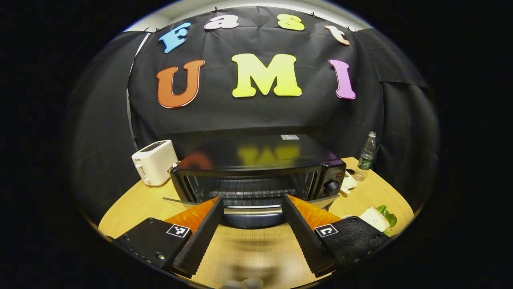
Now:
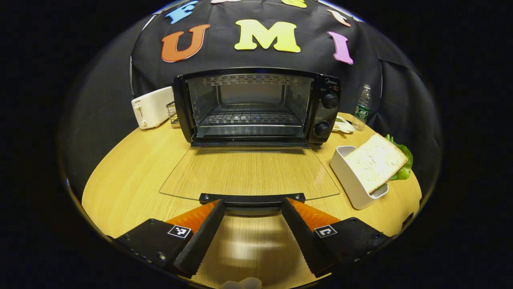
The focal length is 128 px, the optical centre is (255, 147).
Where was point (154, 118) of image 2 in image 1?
[157, 178]
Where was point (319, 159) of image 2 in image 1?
hidden
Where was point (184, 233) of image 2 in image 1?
on the gripper
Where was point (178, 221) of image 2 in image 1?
on the gripper
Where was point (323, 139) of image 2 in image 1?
hidden
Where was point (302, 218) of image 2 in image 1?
on the gripper
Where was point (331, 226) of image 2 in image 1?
on the gripper
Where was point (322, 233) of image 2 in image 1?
on the gripper
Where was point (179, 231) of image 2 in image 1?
on the gripper
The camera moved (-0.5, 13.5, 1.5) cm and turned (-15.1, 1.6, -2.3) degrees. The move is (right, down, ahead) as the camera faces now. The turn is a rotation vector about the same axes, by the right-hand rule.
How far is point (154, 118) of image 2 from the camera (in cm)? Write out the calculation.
Same point in image 1: (157, 178)
Lens distortion: too large to triangulate
Depth: about 35.5 cm
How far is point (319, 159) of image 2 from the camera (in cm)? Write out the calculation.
Same point in image 1: hidden, so can't triangulate
Depth: about 24.9 cm
